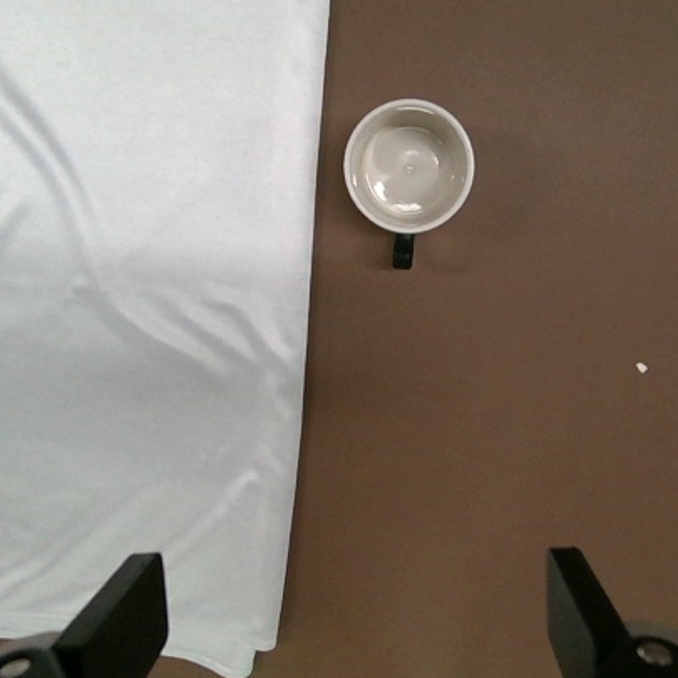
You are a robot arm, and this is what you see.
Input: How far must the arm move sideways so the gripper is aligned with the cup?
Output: That's 0.022 m to the right.
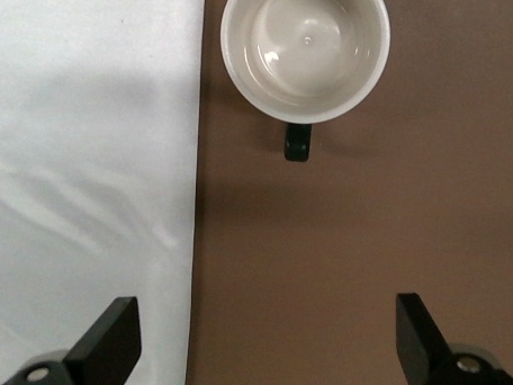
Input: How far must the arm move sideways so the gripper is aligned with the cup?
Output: That's 0.019 m to the right.
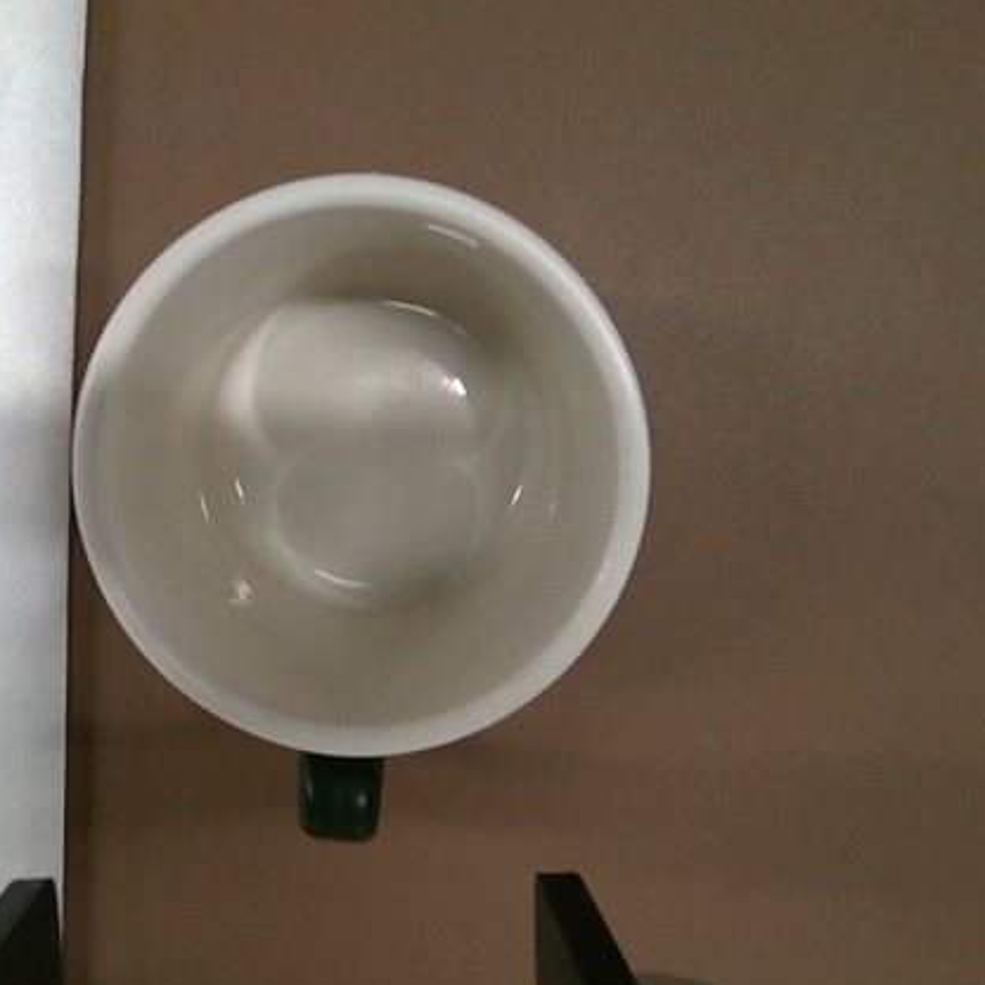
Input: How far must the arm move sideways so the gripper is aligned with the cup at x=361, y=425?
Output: That's 0.012 m to the right.
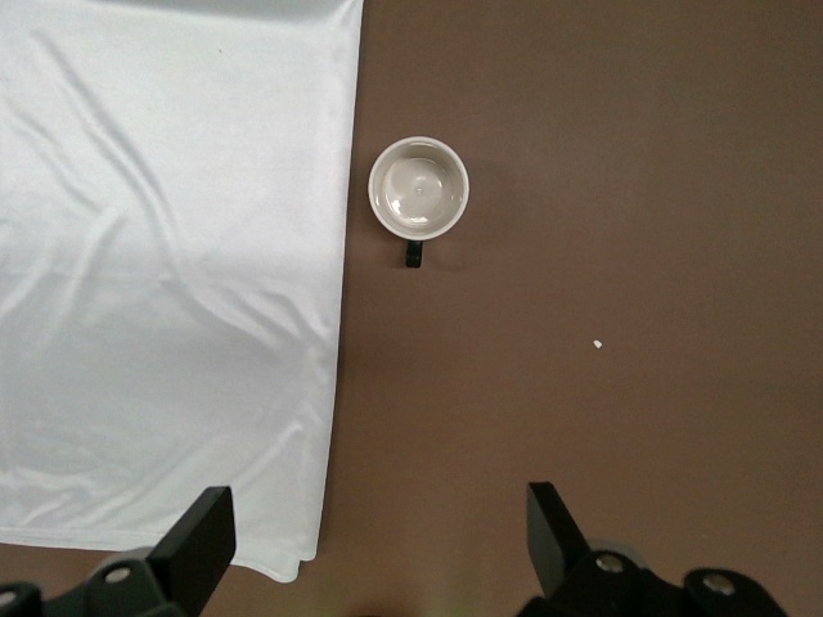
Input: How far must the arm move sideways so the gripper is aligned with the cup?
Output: That's 0.019 m to the right.
